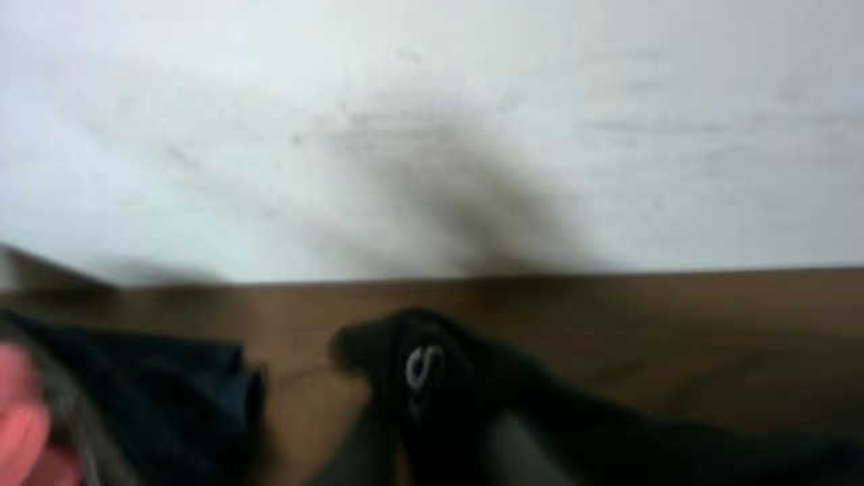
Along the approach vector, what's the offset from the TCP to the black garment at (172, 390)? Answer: about 0.125 m
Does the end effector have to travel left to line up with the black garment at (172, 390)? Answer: yes
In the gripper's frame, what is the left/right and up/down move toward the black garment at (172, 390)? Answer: 0.158 m left, 0.123 m down
